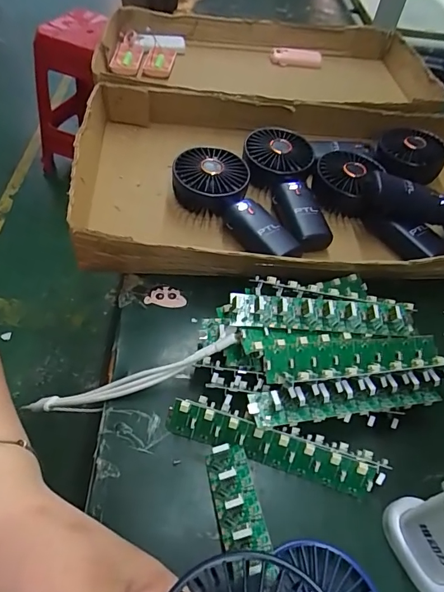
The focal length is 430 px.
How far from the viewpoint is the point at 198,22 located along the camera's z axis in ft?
2.518

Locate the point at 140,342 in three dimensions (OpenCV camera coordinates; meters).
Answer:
(-0.074, 0.042, 0.387)

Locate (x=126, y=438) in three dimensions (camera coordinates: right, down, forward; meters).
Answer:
(-0.075, 0.111, 0.331)

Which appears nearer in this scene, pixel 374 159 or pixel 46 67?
pixel 374 159

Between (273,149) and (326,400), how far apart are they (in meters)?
0.322

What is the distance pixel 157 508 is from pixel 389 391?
0.649 feet

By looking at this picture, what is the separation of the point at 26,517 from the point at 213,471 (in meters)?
0.150

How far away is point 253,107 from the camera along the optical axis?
1.905 ft

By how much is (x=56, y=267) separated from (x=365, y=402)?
1.223m

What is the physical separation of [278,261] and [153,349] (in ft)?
0.468

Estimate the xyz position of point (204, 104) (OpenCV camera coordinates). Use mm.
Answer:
(-23, -262, 583)

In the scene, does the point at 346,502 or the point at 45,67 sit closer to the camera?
the point at 346,502

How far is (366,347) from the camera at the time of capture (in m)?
0.361

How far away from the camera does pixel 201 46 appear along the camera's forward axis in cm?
78.2

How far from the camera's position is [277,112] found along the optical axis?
0.581 metres

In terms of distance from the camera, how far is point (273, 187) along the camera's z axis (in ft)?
1.673

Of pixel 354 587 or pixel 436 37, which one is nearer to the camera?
pixel 354 587

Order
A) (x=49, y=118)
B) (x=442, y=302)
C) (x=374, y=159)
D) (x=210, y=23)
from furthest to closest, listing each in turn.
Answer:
(x=49, y=118), (x=210, y=23), (x=374, y=159), (x=442, y=302)

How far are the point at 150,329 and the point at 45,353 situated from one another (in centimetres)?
89.4

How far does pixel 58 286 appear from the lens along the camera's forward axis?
1336 mm

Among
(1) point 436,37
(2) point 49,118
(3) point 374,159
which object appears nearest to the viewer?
(3) point 374,159

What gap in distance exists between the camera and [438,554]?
261mm

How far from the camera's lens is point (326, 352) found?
1.160 feet
